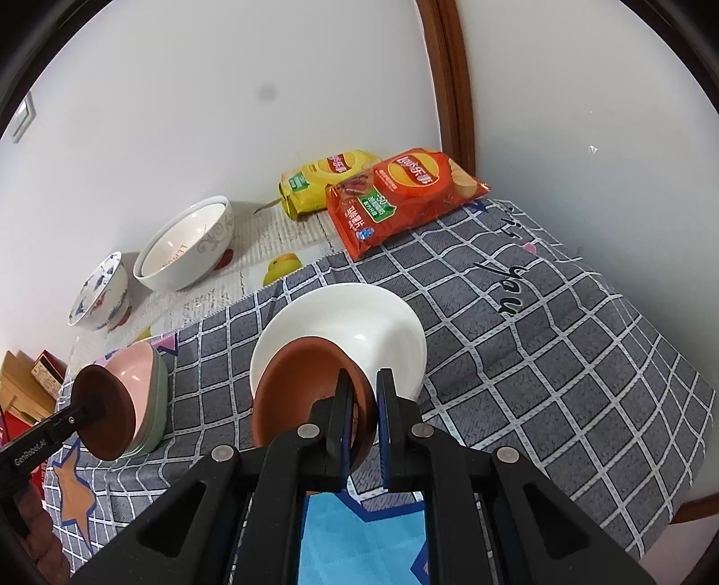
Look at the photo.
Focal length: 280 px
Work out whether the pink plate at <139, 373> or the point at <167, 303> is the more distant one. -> The point at <167, 303> is more distant.
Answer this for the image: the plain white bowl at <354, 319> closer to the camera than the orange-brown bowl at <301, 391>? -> No.
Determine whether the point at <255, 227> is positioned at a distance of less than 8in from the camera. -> No.
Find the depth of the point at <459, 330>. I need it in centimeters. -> It's roughly 22.1cm from the lens.
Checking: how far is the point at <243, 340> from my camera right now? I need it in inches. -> It's about 10.7in away.
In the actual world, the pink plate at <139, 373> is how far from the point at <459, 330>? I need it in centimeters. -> Close to 36.7cm.
